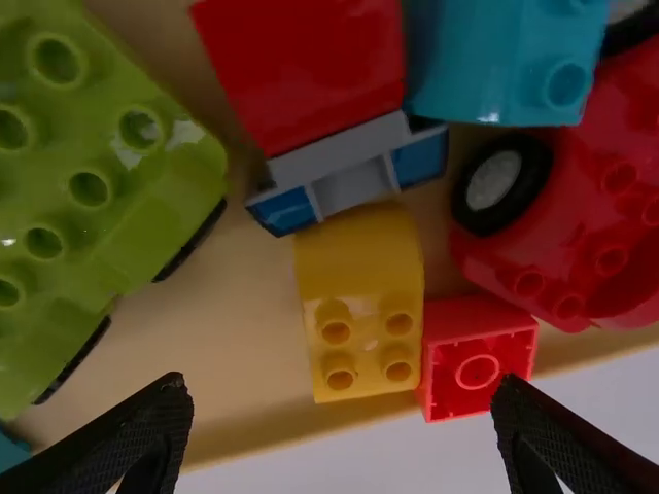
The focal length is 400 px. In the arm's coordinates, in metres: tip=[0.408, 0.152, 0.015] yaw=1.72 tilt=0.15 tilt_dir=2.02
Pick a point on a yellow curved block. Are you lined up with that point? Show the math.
Yellow curved block: at (361, 303)
Going straight down, the gripper lands at: (332, 357)
Offset right in the picture ≈ 0.008 m
Offset up in the picture ≈ 0.016 m
Picture right, in the arm's axes = (cos(yaw), sin(yaw)) = (cos(1.72), sin(1.72)) = (-0.149, 0.989)
Picture up, in the arm's axes = (-sin(yaw), cos(yaw)) = (-0.989, -0.149)
Move = offset right × picture right + offset up × picture up = 0.008 × (-0.149, 0.989) + 0.016 × (-0.989, -0.149) = (-0.017, 0.006) m
Target = tip + move = (0.408, 0.152) + (-0.017, 0.006) = (0.391, 0.158) m
Distance to move = √((-0.017)² + 0.006²) = 0.018 m
Lined up (within 0.02 m)? 0.018 < 0.02, so yes
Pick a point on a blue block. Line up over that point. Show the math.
Blue block: at (515, 63)
Going straight down, the gripper lands at: (332, 357)
Offset right in the picture ≈ 0.033 m
Offset up in the picture ≈ 0.071 m
Picture right, in the arm's axes = (cos(yaw), sin(yaw)) = (cos(1.72), sin(1.72)) = (-0.149, 0.989)
Picture up, in the arm's axes = (-sin(yaw), cos(yaw)) = (-0.989, -0.149)
Move = offset right × picture right + offset up × picture up = 0.033 × (-0.149, 0.989) + 0.071 × (-0.989, -0.149) = (-0.075, 0.022) m
Target = tip + move = (0.408, 0.152) + (-0.075, 0.022) = (0.333, 0.174) m
Distance to move = √((-0.075)² + 0.022²) = 0.078 m
Lined up before moving (within 0.02 m)? 0.078 ≥ 0.02, so no
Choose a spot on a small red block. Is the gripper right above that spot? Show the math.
Small red block: at (478, 358)
Going straight down, the gripper lands at: (332, 357)
Offset right in the picture ≈ 0.043 m
Offset up in the picture ≈ -0.005 m
Picture right, in the arm's axes = (cos(yaw), sin(yaw)) = (cos(1.72), sin(1.72)) = (-0.149, 0.989)
Picture up, in the arm's axes = (-sin(yaw), cos(yaw)) = (-0.989, -0.149)
Move = offset right × picture right + offset up × picture up = 0.043 × (-0.149, 0.989) + (-0.005) × (-0.989, -0.149) = (-0.001, 0.043) m
Target = tip + move = (0.408, 0.152) + (-0.001, 0.043) = (0.407, 0.195) m
Distance to move = √((-0.001)² + 0.043²) = 0.043 m
Lined up (within 0.02 m)? 0.043 ≥ 0.02, so no
